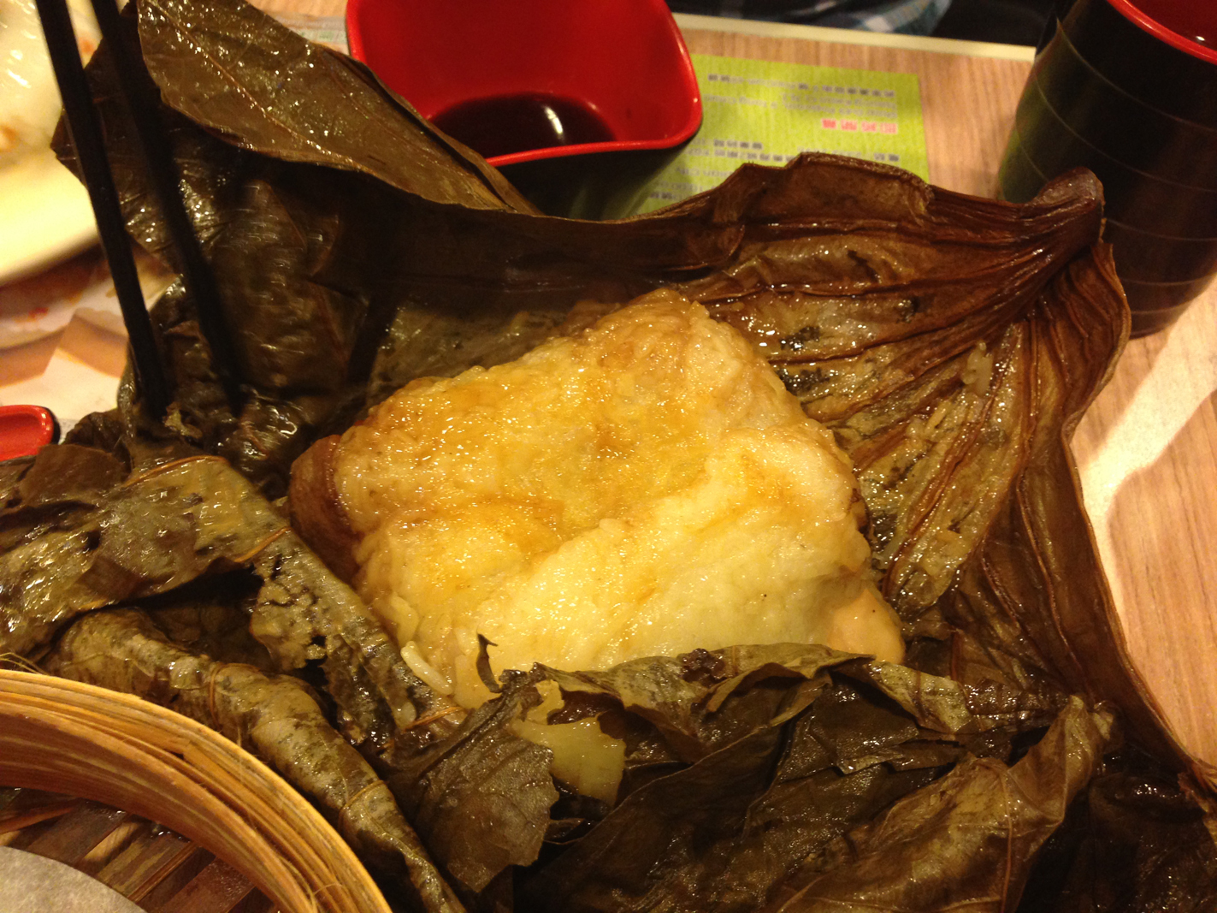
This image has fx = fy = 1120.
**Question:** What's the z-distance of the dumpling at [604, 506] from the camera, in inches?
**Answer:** 8.3

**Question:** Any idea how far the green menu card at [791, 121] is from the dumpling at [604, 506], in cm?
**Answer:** 15.7

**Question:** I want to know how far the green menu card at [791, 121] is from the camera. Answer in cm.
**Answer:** 31.7

